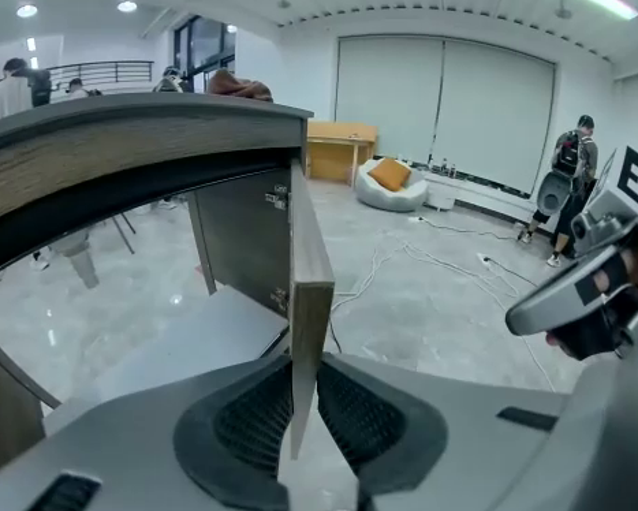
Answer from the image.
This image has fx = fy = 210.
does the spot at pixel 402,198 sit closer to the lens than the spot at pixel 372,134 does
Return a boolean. True
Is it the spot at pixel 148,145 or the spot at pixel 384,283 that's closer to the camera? spot at pixel 148,145
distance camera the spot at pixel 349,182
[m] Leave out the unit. 3.18
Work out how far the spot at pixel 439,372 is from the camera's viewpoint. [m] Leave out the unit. 0.71
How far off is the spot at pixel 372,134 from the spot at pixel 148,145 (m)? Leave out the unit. 3.42
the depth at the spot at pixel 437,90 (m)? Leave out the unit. 2.35
